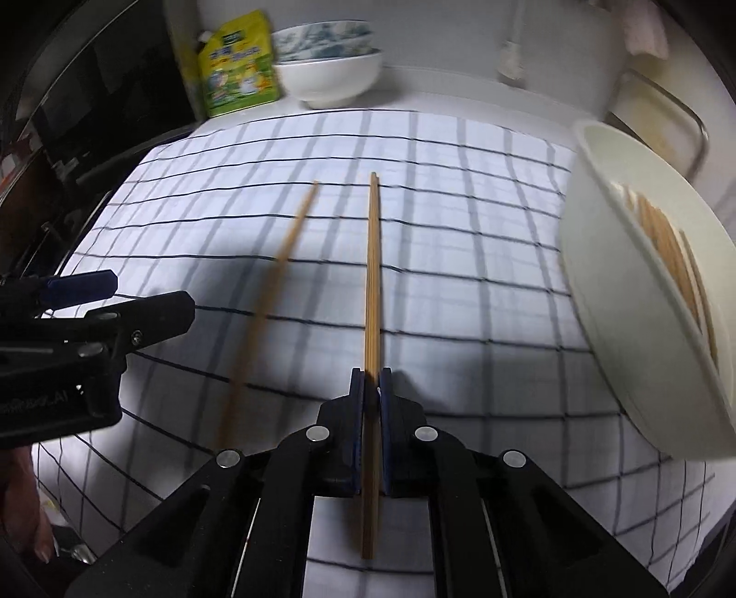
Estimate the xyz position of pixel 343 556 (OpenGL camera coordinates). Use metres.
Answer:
(-0.011, -0.107, -0.090)

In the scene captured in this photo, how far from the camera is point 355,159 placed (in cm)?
21.7

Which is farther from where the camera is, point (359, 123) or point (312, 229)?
point (359, 123)

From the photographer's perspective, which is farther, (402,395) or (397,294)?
(397,294)

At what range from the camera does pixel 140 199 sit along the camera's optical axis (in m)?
0.223

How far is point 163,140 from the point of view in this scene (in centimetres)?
31.9

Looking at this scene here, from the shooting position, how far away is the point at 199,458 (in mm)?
110

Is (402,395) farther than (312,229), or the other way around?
(312,229)

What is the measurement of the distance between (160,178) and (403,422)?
355 millimetres

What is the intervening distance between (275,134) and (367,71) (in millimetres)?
132

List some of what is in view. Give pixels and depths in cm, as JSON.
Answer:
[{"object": "cream oval dish", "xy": [611, 294], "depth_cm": 9.7}]

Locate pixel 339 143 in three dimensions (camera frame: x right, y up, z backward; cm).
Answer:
(-2.8, 15.9, -22.9)

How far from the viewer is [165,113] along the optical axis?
287 millimetres

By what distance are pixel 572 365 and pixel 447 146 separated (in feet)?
0.696

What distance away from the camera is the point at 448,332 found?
0.462 ft

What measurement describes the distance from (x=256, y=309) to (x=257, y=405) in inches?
2.12

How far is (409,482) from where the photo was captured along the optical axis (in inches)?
2.53

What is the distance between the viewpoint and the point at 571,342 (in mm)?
135
